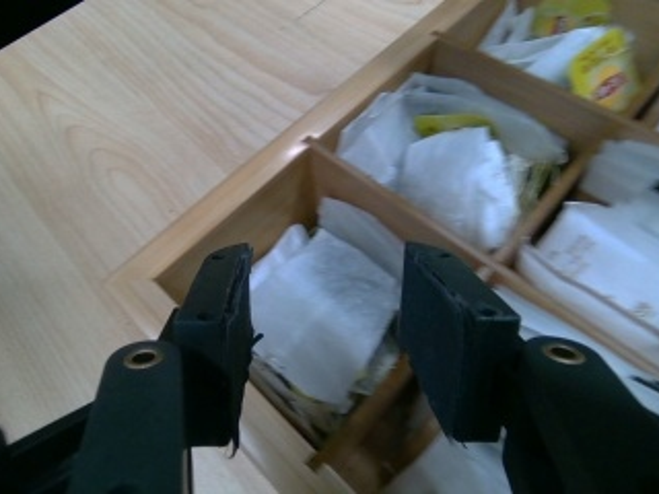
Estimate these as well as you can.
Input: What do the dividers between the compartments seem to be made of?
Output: Wood
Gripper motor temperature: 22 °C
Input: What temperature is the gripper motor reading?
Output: The gripper motor is reading 22 °C.
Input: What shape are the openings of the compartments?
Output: The compartment openings are rectangular.
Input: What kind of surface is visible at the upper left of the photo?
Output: A light wood-grain surface
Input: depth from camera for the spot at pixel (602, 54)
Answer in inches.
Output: 7 inches
